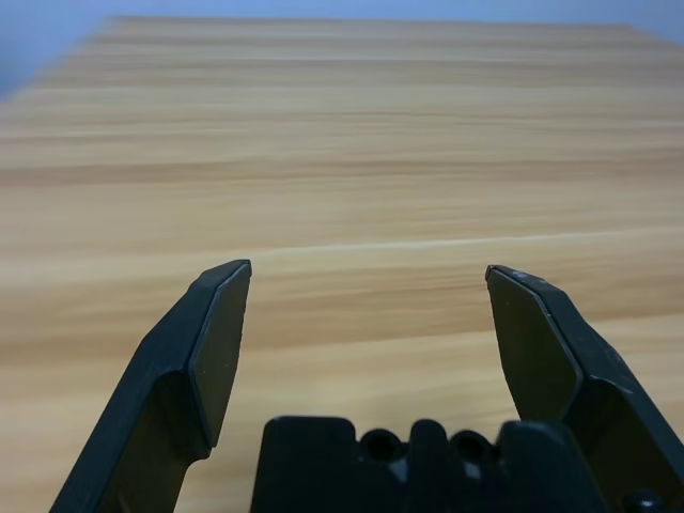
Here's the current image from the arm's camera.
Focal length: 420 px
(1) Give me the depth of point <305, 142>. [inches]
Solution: 18.1 in
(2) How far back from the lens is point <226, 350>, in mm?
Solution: 101 mm
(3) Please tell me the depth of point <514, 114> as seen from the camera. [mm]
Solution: 539 mm
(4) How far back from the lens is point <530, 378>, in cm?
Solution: 9.5 cm
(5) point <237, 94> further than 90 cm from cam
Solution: No
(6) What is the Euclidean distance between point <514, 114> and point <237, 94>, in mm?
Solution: 368 mm
